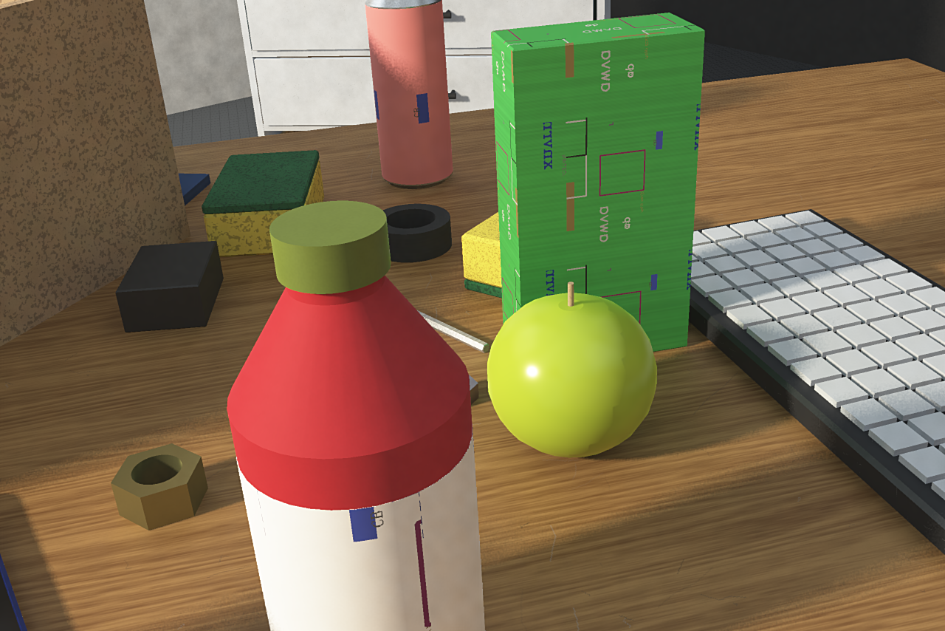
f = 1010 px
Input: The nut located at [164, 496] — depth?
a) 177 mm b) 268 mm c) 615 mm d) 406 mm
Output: d
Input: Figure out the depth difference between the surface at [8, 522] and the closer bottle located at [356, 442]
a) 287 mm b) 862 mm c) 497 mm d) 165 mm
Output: d
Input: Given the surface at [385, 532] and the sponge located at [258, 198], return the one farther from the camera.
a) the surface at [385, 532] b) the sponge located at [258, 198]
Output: b
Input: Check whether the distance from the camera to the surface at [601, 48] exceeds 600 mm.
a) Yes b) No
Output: b
